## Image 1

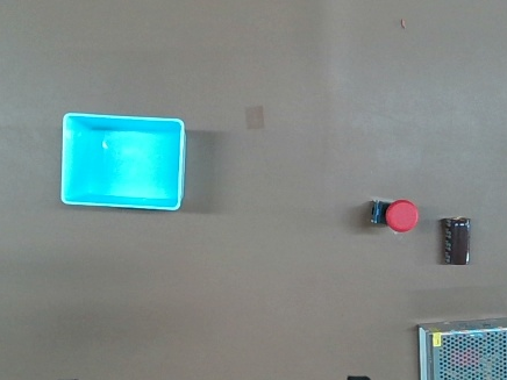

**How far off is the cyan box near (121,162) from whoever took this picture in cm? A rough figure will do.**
Approximately 60 centimetres.

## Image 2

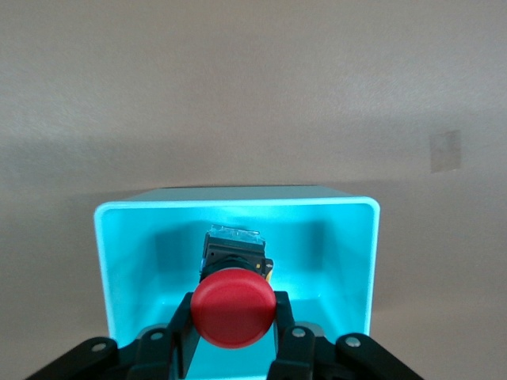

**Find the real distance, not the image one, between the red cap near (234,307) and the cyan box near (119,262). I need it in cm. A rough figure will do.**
They're about 8 centimetres apart.

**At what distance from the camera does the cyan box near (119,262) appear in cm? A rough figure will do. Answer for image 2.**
Roughly 17 centimetres from the viewpoint.

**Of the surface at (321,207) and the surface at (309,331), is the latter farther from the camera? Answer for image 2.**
No.

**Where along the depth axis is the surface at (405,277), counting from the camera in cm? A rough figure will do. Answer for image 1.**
61 centimetres.

